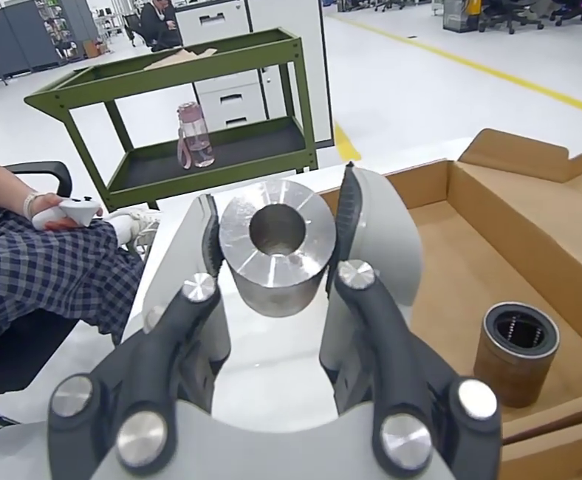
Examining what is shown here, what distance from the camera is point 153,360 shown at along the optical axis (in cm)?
7.4

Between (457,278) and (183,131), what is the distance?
3.412ft

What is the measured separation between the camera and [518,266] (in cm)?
38.8

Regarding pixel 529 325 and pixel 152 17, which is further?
pixel 152 17

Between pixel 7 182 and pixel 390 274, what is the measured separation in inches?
33.28

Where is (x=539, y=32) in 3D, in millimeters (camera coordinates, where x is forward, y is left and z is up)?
(3189, -2467, 2038)

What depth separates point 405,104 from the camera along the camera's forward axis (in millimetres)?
2356

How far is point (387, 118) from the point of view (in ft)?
7.283

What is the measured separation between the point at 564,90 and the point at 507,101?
15.73 inches

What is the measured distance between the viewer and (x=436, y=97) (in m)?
2.363

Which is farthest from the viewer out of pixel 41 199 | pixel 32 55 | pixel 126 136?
pixel 32 55

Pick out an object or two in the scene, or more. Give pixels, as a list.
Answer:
- pink water bottle [195, 135]

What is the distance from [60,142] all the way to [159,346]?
3.496m

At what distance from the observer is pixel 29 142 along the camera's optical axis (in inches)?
115.54

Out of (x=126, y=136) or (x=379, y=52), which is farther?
(x=379, y=52)

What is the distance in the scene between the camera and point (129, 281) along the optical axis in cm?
68.5

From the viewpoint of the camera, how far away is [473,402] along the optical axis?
0.236 feet

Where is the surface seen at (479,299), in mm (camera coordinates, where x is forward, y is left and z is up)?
(377, -195, -63)
